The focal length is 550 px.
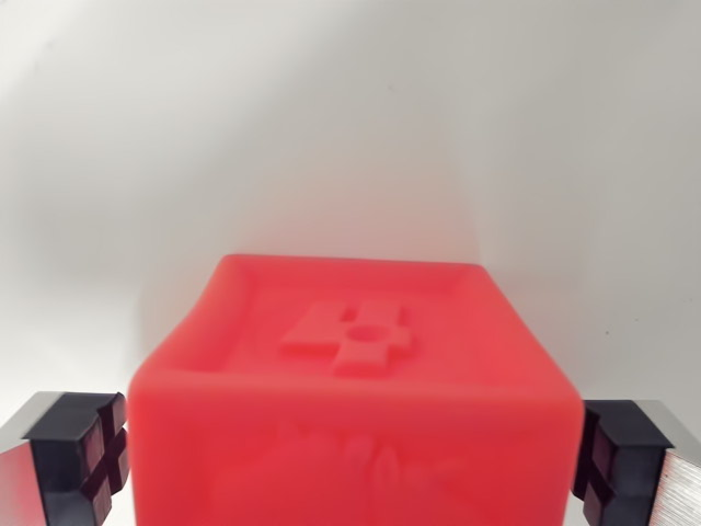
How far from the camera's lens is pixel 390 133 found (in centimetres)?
10.8

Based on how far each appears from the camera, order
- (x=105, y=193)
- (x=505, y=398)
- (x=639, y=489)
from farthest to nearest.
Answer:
1. (x=105, y=193)
2. (x=639, y=489)
3. (x=505, y=398)

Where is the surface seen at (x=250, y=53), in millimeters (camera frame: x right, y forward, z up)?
(-20, 103, 39)

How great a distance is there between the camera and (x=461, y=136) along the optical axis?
10.8 cm

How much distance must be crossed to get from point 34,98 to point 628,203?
0.117 m

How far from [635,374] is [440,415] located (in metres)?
0.076

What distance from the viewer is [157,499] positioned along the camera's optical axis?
7.1 cm

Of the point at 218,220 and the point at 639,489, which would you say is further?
the point at 218,220

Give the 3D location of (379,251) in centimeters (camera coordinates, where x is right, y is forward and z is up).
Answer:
(0.4, 11.5, 0.3)

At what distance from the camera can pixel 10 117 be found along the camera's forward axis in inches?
4.19

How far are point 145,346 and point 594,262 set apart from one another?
97mm

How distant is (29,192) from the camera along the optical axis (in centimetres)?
11.1

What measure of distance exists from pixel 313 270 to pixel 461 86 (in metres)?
0.045

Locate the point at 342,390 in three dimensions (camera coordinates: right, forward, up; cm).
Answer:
(-0.2, 6.8, -1.5)

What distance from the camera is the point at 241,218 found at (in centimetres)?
11.2

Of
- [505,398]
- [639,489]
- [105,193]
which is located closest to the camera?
[505,398]

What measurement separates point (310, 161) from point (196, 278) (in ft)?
0.113

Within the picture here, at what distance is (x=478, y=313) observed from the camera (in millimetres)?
95

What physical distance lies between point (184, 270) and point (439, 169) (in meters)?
0.056

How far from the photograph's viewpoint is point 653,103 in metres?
0.106

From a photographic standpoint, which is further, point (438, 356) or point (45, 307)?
point (45, 307)

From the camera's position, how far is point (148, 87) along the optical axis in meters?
0.105

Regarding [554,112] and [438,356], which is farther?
[554,112]
